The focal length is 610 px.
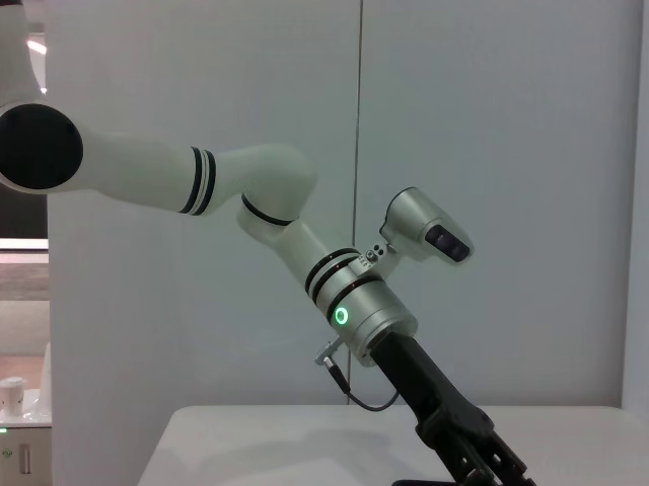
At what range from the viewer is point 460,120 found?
0.755m

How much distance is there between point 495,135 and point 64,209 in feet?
1.732

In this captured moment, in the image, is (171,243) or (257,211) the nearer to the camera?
(257,211)

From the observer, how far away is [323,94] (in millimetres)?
734

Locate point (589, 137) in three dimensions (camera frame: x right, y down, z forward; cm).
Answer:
(32.3, -13.6, 77.4)

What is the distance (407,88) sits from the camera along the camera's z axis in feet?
2.440

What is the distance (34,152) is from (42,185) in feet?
0.072

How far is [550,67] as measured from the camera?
759 millimetres

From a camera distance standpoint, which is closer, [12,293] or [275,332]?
[275,332]

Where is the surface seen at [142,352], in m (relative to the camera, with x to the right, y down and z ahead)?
(-0.232, 0.132, 0.759)

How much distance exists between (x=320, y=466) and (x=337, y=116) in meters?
0.396

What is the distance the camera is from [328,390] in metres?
0.783

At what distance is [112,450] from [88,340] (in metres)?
0.142

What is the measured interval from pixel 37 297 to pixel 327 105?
3.473 m

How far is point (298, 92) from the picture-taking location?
2.399 ft

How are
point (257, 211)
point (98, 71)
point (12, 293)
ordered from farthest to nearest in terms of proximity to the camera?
1. point (12, 293)
2. point (98, 71)
3. point (257, 211)

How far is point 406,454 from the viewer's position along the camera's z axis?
63.1cm

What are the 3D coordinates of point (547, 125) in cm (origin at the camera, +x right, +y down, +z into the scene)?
(26.8, -15.0, 76.7)

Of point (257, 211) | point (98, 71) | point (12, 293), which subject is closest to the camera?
point (257, 211)

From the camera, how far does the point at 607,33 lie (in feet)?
2.499

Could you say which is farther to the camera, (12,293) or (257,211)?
(12,293)

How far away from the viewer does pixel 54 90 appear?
2.324ft

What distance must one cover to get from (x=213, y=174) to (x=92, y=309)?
14.06 inches
